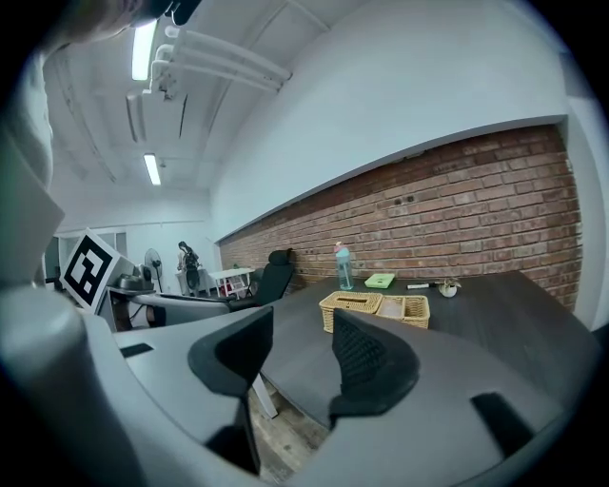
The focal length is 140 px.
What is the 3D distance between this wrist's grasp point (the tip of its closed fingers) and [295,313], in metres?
0.564

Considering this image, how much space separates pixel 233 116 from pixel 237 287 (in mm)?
2712

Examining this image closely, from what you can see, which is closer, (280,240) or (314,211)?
(314,211)

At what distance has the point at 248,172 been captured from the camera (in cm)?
178.0

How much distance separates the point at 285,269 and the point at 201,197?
431.9 centimetres

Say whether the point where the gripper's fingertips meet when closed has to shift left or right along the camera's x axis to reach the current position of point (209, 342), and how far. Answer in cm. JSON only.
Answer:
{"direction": "left", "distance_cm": 3.0}

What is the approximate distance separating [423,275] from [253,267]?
7.169 ft

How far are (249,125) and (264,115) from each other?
0.457m

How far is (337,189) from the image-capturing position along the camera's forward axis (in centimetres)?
101.9

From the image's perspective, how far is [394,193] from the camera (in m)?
0.743

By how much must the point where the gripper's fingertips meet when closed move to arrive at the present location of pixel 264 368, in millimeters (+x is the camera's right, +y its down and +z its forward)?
(-97, 277, 184)

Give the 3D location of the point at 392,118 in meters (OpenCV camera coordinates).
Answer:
(0.465, -0.644, 0.551)

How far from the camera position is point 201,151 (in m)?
2.401

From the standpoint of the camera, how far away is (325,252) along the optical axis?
3.796ft

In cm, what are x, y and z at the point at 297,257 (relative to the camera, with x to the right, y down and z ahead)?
(-7.0, 16.9, 141.9)

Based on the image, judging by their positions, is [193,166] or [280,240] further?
[193,166]

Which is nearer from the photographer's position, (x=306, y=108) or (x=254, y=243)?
(x=306, y=108)

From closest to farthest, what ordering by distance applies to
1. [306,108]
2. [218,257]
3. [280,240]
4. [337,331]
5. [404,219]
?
[337,331]
[404,219]
[306,108]
[280,240]
[218,257]

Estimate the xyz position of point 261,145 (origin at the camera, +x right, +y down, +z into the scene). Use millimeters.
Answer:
(-516, -1141, 1501)

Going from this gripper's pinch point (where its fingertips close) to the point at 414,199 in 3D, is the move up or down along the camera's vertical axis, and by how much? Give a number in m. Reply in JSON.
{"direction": "up", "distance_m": 0.280}

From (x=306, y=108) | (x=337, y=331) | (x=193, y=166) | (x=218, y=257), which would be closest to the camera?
(x=337, y=331)

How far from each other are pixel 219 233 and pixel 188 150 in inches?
79.74

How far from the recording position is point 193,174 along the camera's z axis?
3121 mm

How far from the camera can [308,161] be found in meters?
1.011

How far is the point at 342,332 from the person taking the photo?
8.7 centimetres

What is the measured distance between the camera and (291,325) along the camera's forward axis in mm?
497

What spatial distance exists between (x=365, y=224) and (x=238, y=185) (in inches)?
79.56
